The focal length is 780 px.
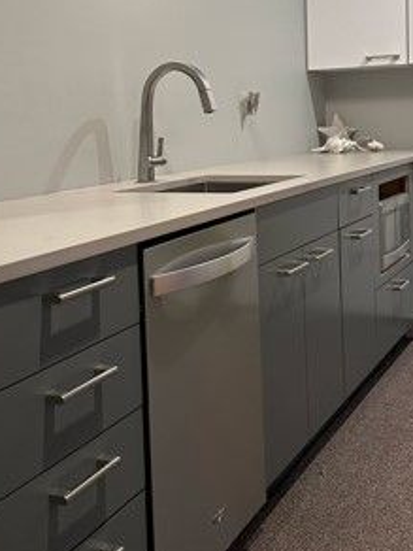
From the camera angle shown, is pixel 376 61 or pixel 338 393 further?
pixel 376 61

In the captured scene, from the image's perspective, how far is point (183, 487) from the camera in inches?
62.0

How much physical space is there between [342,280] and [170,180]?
2.07 feet

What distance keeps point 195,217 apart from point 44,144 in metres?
0.70

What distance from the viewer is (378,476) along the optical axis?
2.28m

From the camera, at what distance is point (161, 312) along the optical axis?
146 cm

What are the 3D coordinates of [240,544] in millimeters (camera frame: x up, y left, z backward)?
(-622, -80, -1963)

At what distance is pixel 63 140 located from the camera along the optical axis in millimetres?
2147

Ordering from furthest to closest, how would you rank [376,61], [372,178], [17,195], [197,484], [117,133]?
[376,61] → [372,178] → [117,133] → [17,195] → [197,484]

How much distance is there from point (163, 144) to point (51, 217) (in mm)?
998

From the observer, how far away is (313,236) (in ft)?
7.39

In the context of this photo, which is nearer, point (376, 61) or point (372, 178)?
point (372, 178)

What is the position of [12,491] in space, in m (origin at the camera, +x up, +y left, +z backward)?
(-0.29, 0.27, -1.13)

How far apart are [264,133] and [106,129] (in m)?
1.22

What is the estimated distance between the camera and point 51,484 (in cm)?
120

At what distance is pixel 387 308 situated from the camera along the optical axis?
3037 mm

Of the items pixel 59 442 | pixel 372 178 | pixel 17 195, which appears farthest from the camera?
pixel 372 178

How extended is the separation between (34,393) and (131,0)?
1.61 meters

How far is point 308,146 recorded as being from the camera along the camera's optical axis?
3.91 metres

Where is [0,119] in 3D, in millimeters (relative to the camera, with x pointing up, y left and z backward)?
(386, 511, -1910)

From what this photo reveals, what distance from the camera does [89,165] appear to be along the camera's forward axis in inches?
89.3

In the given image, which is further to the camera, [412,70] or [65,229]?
[412,70]

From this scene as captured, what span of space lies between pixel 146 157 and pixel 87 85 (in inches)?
11.5
